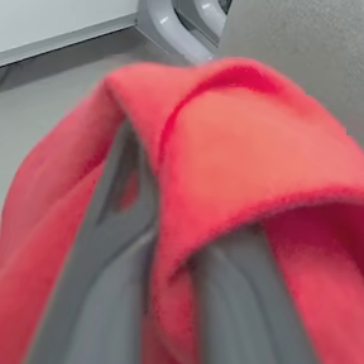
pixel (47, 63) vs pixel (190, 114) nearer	Pixel (190, 114)
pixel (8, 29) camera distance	27.9 in
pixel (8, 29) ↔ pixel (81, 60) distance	6.4 in
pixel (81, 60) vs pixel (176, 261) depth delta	31.0 in
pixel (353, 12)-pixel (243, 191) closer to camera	Pixel (243, 191)
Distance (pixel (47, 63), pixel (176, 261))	32.1 in
